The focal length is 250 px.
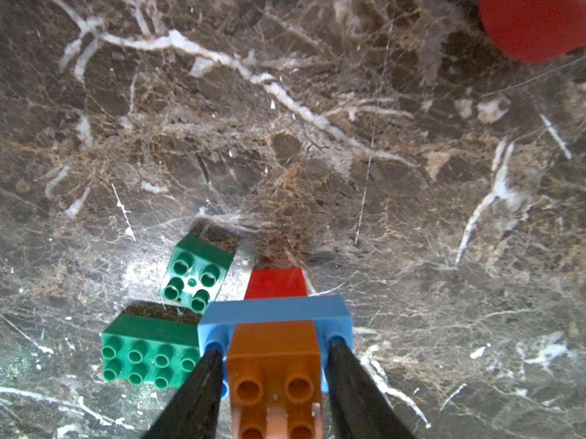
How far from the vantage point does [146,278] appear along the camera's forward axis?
0.156m

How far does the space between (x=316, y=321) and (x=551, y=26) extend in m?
0.140

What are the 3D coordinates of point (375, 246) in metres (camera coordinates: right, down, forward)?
(0.050, 0.015, 0.157)

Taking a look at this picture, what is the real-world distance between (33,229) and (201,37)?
0.495ft

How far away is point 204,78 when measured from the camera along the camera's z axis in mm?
128

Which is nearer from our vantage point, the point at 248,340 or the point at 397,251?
the point at 248,340

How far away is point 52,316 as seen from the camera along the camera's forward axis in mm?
160

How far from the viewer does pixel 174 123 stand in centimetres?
13.3

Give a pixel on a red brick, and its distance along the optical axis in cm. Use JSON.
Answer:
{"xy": [275, 283], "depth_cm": 14.3}

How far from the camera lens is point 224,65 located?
127mm

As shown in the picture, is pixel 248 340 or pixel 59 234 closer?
pixel 248 340

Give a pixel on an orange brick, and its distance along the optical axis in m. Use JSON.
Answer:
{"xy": [274, 353], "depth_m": 0.085}

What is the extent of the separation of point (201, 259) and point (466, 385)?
205 mm

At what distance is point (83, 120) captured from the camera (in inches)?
5.11

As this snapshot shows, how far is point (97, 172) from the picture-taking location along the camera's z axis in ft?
0.450

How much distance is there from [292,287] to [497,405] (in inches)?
7.33

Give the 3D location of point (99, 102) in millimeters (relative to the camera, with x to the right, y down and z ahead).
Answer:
(-107, -60, 128)

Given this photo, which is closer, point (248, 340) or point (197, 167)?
point (248, 340)

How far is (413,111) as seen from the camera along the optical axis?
13.8 cm
